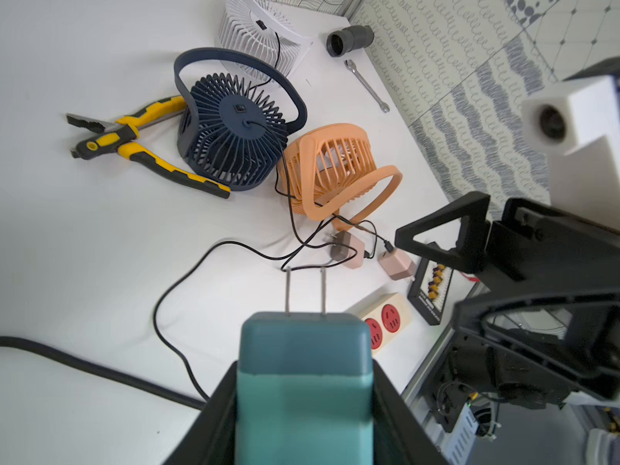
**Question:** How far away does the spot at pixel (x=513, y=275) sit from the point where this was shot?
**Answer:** 195mm

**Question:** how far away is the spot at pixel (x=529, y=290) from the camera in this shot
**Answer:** 123mm

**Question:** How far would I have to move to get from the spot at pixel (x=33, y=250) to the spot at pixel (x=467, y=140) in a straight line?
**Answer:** 760mm

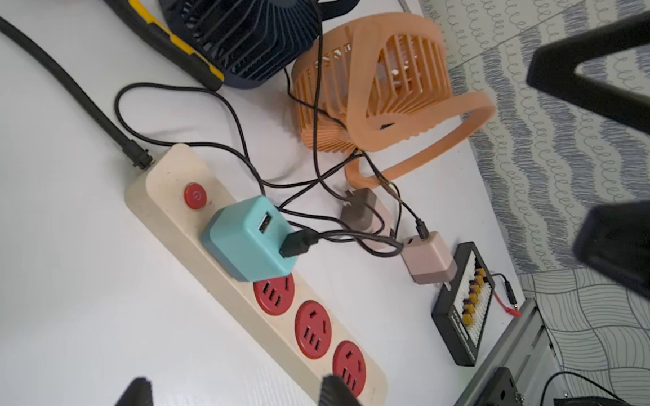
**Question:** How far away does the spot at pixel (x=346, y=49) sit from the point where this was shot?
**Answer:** 299mm

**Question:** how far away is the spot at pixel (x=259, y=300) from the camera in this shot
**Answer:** 247mm

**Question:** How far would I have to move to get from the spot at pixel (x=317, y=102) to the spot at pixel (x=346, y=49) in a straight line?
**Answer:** 43mm

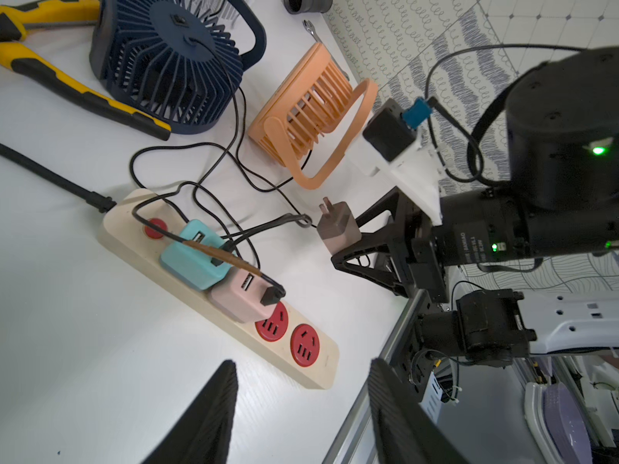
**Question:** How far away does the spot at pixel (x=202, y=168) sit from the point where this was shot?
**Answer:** 282mm

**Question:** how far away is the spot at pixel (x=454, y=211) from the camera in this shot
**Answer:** 211mm

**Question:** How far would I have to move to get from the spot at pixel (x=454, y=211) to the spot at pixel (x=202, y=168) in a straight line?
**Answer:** 248mm

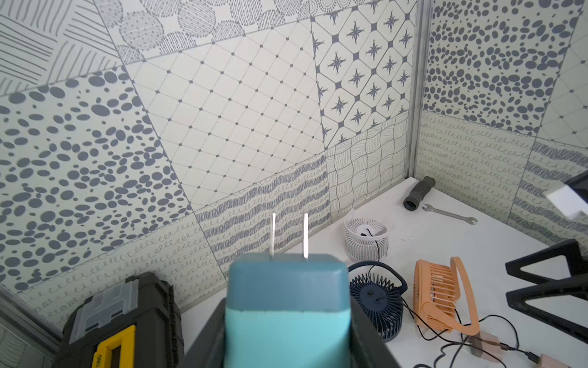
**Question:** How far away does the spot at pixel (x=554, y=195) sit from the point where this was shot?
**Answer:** 266mm

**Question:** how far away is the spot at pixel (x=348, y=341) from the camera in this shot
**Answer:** 81mm

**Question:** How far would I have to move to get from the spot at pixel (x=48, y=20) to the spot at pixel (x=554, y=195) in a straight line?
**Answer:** 728mm

